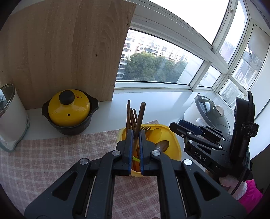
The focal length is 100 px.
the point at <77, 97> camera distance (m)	0.29
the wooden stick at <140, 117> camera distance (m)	0.12
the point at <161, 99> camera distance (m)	0.61
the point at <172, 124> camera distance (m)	0.20
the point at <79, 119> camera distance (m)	0.27
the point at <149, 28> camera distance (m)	0.33
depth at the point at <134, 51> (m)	0.45
